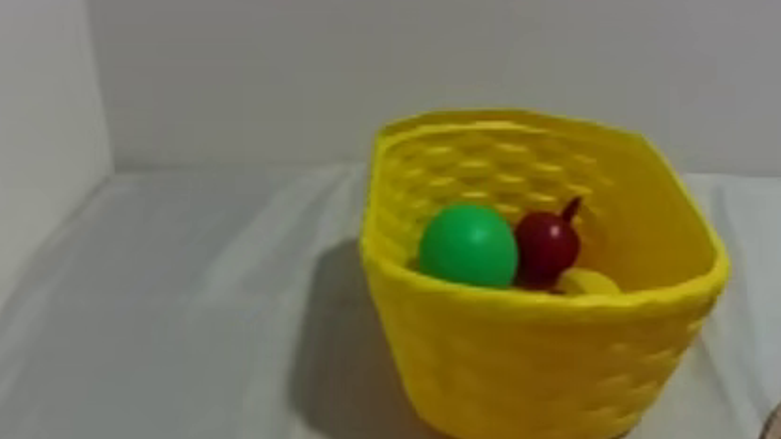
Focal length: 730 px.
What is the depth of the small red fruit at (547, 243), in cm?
50.6
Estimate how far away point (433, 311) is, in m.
0.328
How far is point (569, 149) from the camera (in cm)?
49.8
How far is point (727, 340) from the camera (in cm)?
44.9
